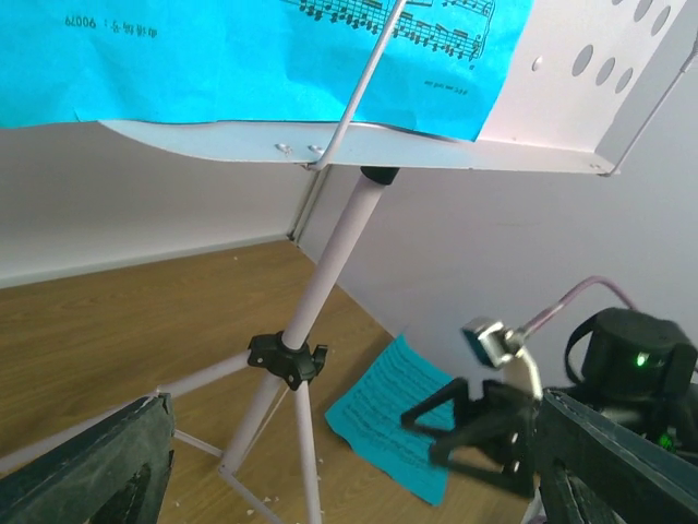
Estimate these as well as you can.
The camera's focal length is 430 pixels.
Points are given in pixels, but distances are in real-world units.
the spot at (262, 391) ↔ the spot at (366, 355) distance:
0.421 m
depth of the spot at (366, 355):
0.802 m
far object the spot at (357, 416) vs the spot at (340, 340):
The spot at (340, 340)
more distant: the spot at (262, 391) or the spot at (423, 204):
The spot at (423, 204)
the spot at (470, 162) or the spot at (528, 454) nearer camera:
The spot at (470, 162)
